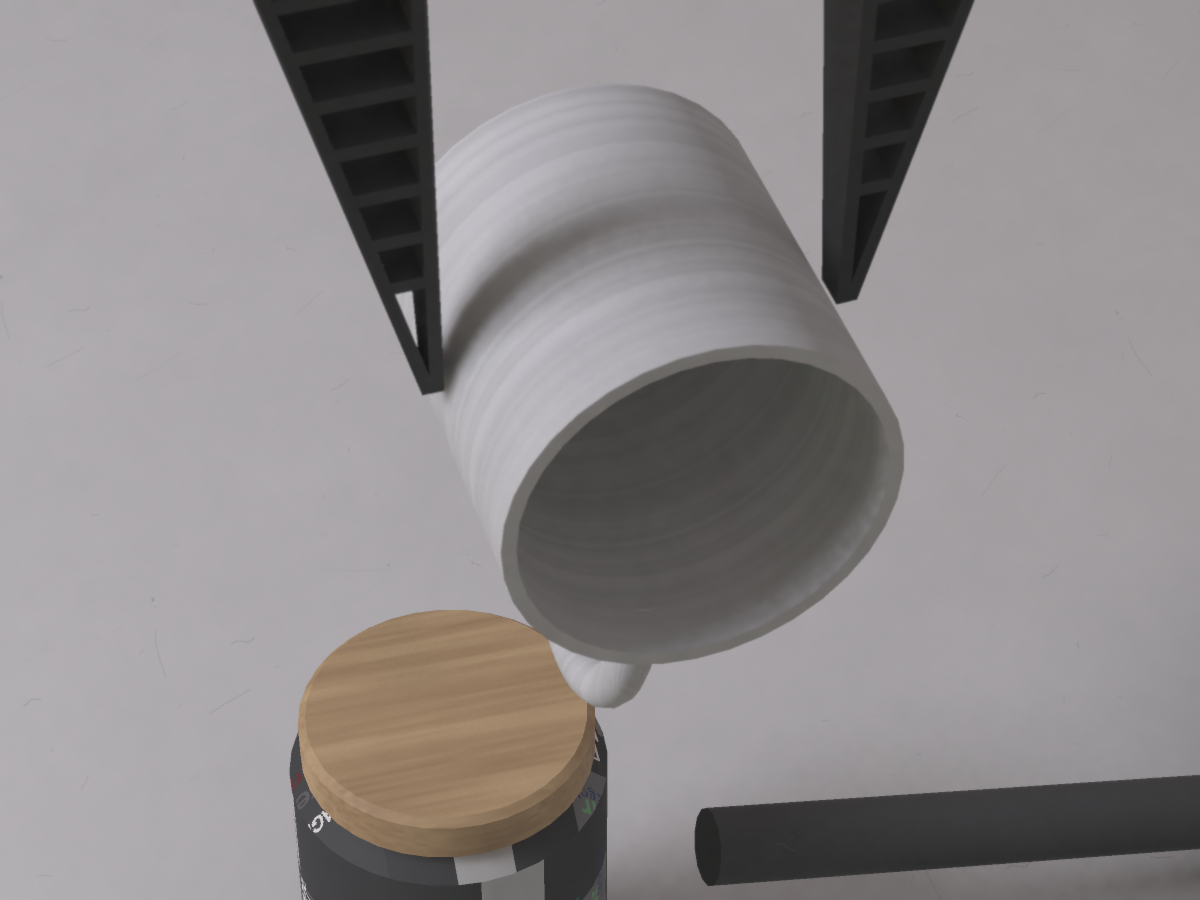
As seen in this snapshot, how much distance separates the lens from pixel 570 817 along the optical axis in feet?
2.581

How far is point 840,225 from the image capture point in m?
0.585

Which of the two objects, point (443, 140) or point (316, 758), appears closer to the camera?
point (316, 758)

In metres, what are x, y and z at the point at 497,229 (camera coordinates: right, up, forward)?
(-0.020, 0.042, 0.582)

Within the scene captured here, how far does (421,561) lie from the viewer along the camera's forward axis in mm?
1027

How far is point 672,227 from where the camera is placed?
1.870ft

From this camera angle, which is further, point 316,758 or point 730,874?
point 730,874

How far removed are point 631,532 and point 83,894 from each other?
36.2cm

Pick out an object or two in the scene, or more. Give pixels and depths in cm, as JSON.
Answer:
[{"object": "mug", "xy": [610, 303], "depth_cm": 55.6}]

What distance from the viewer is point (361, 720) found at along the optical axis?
2.587 feet

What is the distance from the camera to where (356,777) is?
2.540ft

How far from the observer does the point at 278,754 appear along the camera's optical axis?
96.2cm

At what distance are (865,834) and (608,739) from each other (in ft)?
0.445

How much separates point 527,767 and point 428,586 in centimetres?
24.7

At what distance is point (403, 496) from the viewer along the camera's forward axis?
1050mm

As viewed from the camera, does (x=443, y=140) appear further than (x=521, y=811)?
Yes

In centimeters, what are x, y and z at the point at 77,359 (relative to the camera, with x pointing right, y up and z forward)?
(-18.8, 3.3, 110.3)
